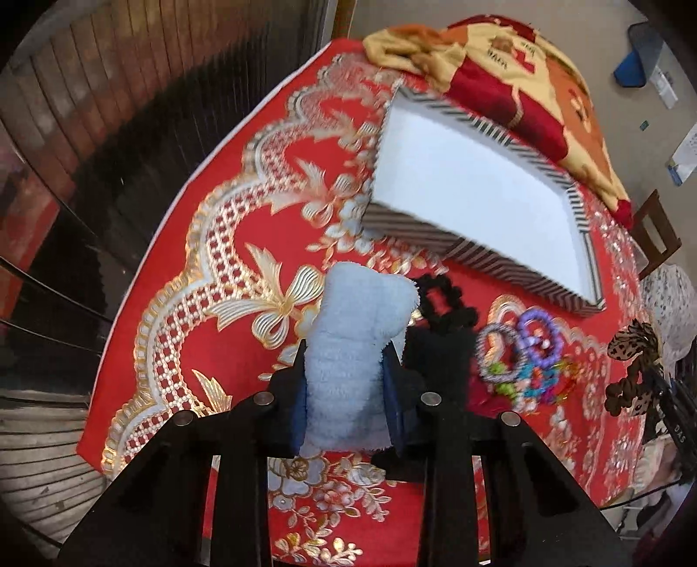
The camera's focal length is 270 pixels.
What distance is there between pixel (538, 94) and pixel (114, 243)?
1: 76.3 cm
2: 153.3 cm
1

how far between pixel (267, 174) and pixel (388, 402)
1: 47.6 cm
2: 32.1 cm
3: 21.7 cm
3

If I'm looking through this camera, how far away is pixel (267, 174)?
1: 12.0 cm
2: 6.4 cm
3: 22.6 cm
3

Pixel (278, 222) — depth?
1: 37.2 cm
2: 6.7 cm
3: 21.0 cm
4: 11.9 cm
3

How far does pixel (230, 153) lie from the point of view of this shot?
1: 34.9 cm
2: 15.0 cm
3: 22.9 cm
3

Which is the closer of the two, pixel (538, 94) or pixel (114, 243)?
1: pixel (538, 94)
2: pixel (114, 243)
2

Say the depth of pixel (388, 402).
1: 18.4 cm
2: 80.4 cm
3: 38.4 cm
4: 8.8 cm
4

